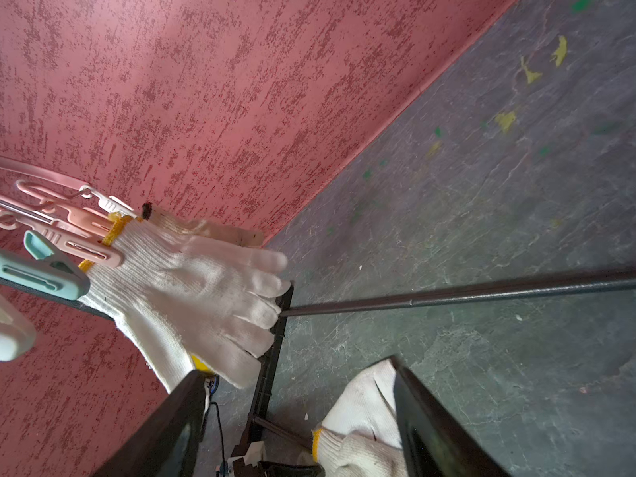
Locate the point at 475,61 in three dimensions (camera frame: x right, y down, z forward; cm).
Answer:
(26.7, -28.2, 47.4)

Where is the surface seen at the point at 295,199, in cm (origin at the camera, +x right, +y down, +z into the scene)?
(-6.7, -10.6, 76.5)

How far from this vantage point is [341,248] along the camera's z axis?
0.545m

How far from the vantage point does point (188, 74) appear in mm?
517

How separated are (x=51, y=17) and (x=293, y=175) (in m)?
0.539

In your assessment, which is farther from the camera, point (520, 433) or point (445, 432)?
point (520, 433)

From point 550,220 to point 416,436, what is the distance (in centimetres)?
31.4

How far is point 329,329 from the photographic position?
47.3 centimetres

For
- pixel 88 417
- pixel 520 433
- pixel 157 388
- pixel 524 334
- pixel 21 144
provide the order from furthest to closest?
pixel 157 388 → pixel 88 417 → pixel 21 144 → pixel 524 334 → pixel 520 433

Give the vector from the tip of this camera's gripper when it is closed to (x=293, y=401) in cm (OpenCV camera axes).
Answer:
(-3.8, 21.6, 37.3)

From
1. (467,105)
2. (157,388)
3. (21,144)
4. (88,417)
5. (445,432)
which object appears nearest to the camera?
(445,432)

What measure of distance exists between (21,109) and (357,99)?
74.7 cm

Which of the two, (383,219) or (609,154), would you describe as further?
(383,219)

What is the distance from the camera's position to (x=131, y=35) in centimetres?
46.4

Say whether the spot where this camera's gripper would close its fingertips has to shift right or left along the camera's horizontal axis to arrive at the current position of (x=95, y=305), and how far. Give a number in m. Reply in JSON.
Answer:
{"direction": "left", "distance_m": 0.217}

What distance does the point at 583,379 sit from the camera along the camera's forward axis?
0.769ft

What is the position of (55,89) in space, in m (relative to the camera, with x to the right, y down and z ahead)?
(-0.555, -0.294, 0.515)

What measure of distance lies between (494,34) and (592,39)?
162 mm

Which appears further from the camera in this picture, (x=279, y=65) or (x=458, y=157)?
(x=279, y=65)

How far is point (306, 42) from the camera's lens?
0.496 meters

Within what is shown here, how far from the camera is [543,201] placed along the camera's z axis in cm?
30.9

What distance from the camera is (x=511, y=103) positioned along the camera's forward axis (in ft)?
1.272

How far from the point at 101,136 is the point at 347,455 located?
0.770 meters

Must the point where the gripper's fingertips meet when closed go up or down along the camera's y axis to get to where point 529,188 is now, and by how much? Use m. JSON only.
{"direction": "up", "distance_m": 0.102}

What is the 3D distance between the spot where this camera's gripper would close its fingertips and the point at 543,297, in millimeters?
283

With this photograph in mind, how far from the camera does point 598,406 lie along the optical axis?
8.78 inches

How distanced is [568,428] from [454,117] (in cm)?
39.7
